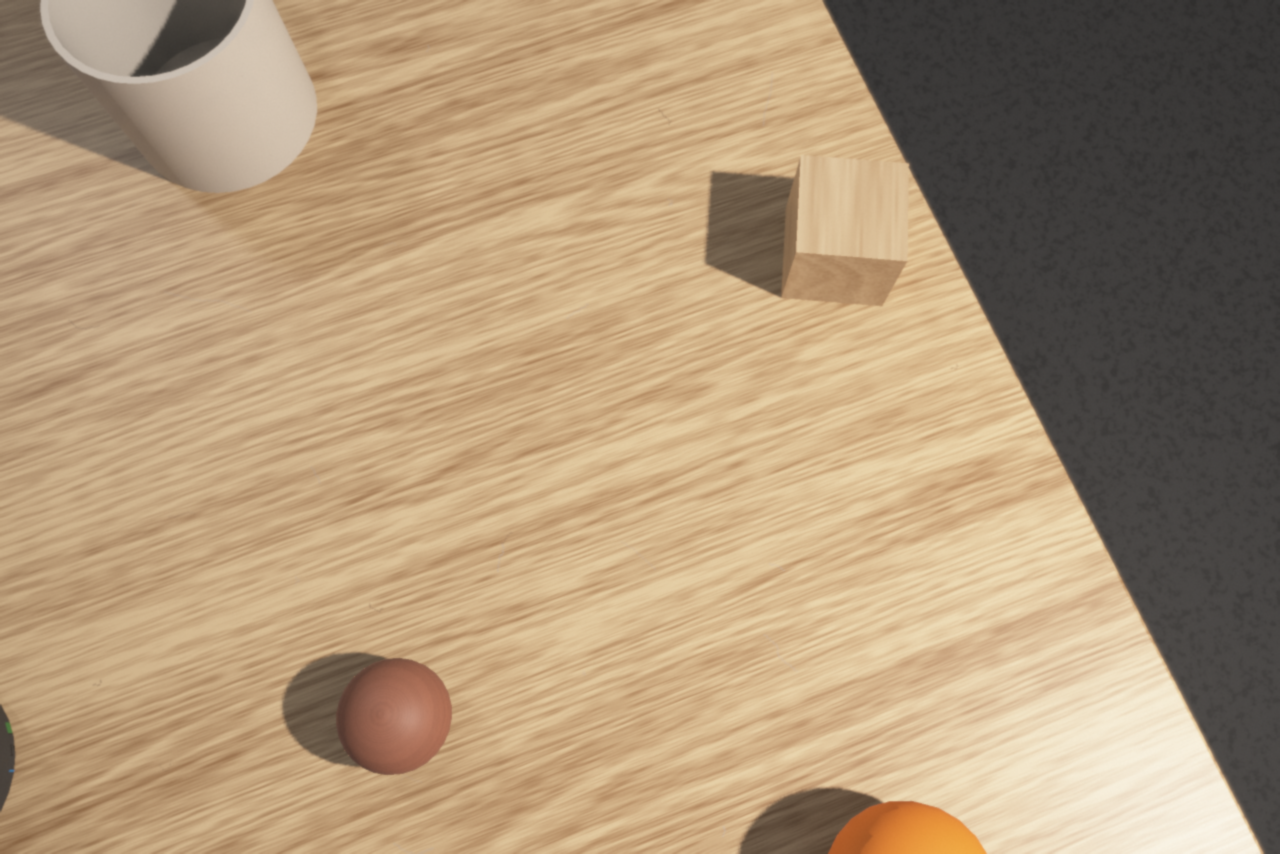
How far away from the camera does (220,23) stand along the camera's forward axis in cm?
48.7

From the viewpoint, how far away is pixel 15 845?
1.291 ft

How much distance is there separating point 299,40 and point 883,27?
1.070 metres

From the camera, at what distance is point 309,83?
0.481 metres

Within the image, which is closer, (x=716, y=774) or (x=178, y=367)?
(x=716, y=774)

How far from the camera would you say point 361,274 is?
464 millimetres

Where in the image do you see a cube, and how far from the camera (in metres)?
[845,230], 0.422 metres

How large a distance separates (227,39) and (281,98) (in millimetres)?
47

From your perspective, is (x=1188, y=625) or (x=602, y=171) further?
(x=1188, y=625)

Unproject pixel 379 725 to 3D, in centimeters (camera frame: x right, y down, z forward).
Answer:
(-9.2, 10.6, 36.7)

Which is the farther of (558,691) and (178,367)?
(178,367)

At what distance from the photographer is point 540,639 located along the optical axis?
417 mm

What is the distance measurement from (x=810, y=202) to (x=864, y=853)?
249 millimetres

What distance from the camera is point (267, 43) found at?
1.399 ft

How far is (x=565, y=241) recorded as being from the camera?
47.0 centimetres

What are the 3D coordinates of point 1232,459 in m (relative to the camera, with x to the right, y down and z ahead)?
(0.694, 0.038, 1.210)

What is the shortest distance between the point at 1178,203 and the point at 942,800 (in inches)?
45.39

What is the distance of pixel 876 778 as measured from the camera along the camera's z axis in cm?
40.2
